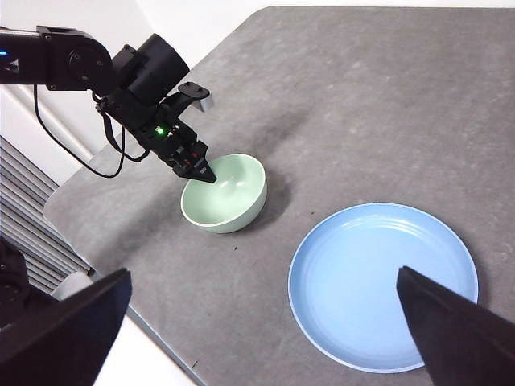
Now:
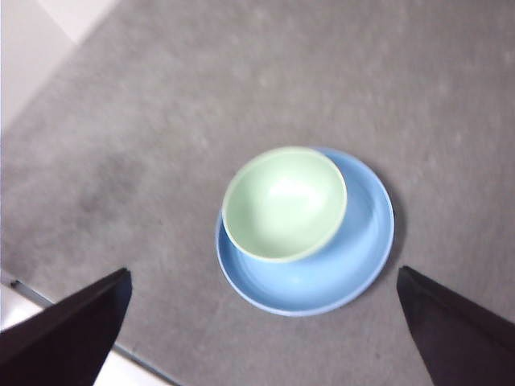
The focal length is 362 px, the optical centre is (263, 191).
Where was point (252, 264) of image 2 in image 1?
[320, 308]
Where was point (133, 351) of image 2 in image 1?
[192, 368]
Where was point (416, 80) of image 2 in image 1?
out of view
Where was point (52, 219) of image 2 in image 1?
[141, 226]
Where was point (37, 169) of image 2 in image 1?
[136, 180]
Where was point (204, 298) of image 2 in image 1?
[268, 331]
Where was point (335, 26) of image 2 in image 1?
[435, 91]
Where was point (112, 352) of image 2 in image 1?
[173, 363]
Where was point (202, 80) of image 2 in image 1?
[295, 124]
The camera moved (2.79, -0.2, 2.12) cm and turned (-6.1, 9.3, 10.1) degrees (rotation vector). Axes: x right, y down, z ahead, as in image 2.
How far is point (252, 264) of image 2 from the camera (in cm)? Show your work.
In image 1: (320, 308)
Lens distortion: small
Corrected for the turn = (320, 308) rotated by (6.1, -9.3, -10.1) degrees = (276, 259)
Parallax in x = 276 − 252 = 24 px
Pixels from centre = 276 − 263 = 13 px
Depth = (focal length × move right − pixels from centre × move ahead) ÷ parallax = (362 × 2.79 − 13 × 2.12) ÷ 24 = (1009.98 − 27.56) ÷ 24 = 982.42 ÷ 24 = 40.9 cm
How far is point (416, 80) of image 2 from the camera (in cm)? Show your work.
In image 1: out of view, so can't triangulate
Estimated depth ≈ 47.2 cm
